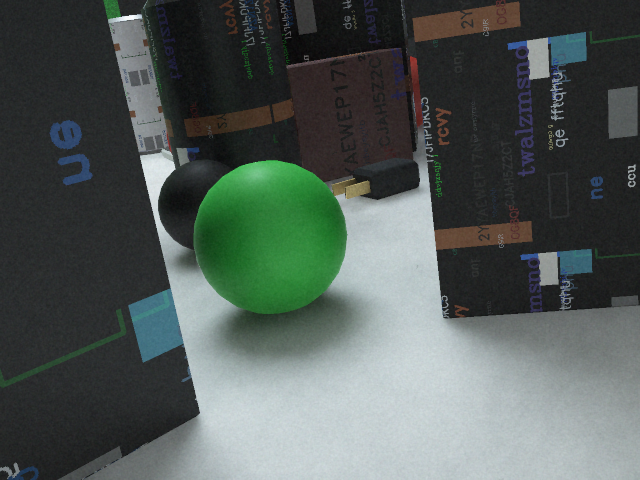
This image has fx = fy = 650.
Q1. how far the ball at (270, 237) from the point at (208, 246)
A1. 0.9 inches.

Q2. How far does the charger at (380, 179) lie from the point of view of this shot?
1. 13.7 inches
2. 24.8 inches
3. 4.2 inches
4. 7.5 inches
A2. 1. 13.7 inches

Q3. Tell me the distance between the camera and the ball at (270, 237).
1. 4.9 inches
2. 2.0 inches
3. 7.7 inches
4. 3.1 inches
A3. 3. 7.7 inches

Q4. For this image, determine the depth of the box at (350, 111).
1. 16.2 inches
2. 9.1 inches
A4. 1. 16.2 inches

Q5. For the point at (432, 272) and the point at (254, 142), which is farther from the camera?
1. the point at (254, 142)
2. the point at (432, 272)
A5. 1. the point at (254, 142)

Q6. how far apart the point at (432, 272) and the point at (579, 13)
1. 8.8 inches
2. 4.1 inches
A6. 2. 4.1 inches

